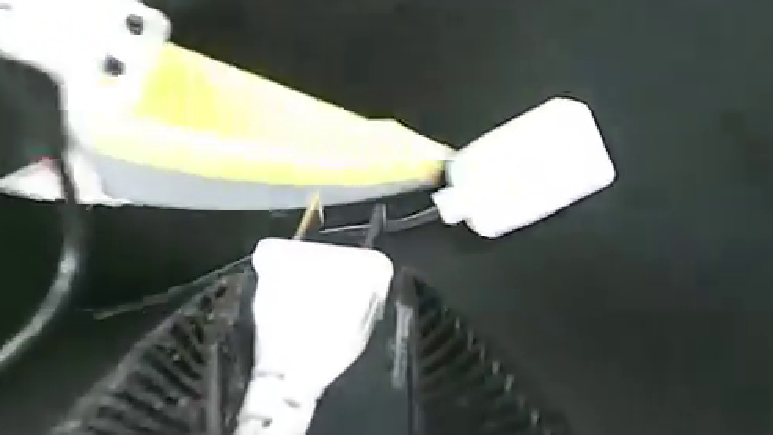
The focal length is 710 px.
Q1. What does the white outlet socket measure lengthwise?
(a) 5.8 cm
(b) 11.0 cm
A1. a

Q2. Please check if the white outlet socket's width goes beyond 1 cm.
(a) No
(b) Yes
A2. b

Q3. What's nearer the camera in this picture, the white two-prong plug or the white outlet socket?
(a) the white two-prong plug
(b) the white outlet socket
A3. a

